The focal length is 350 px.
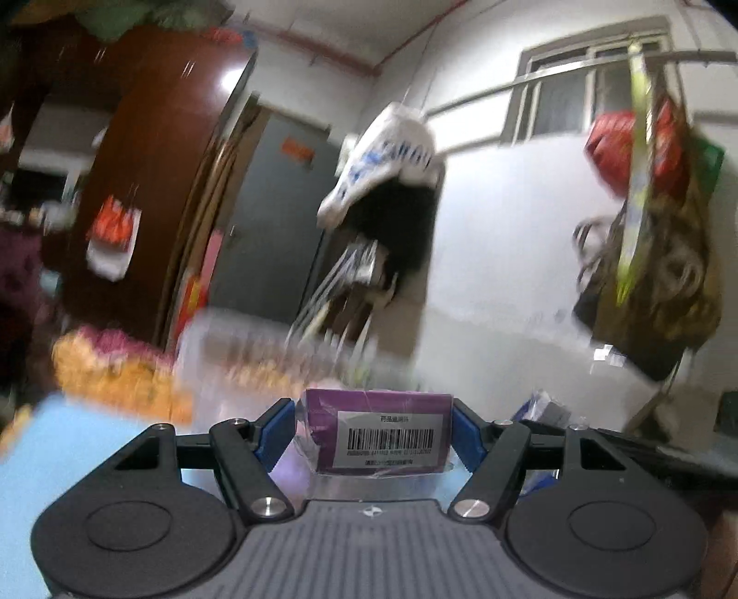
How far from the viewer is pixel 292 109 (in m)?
2.467

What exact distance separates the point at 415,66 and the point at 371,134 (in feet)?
4.599

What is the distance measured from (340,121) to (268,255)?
1381 millimetres

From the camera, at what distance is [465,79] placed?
140.7 cm

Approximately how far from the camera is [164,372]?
969 millimetres

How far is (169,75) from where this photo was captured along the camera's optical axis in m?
1.555

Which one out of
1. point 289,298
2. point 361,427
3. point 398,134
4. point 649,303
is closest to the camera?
point 361,427

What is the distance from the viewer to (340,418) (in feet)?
0.405

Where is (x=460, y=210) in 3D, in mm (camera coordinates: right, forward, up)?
(362, 1273, 462)

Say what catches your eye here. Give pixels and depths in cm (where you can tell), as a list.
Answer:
- grey door (276, 216): 249.0 cm
- dark red wardrobe (152, 152): 169.4 cm
- window (590, 96)
- purple box (378, 433): 12.4 cm

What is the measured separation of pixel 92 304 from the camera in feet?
5.670

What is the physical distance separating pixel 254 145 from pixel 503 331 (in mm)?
2317

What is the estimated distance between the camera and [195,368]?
213mm

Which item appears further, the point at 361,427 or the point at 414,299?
the point at 414,299

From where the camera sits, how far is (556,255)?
0.854 m

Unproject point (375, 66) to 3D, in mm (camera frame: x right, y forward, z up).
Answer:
(57, 2500, 2413)

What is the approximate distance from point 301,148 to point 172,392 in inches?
87.73

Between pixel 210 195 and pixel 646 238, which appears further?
pixel 210 195
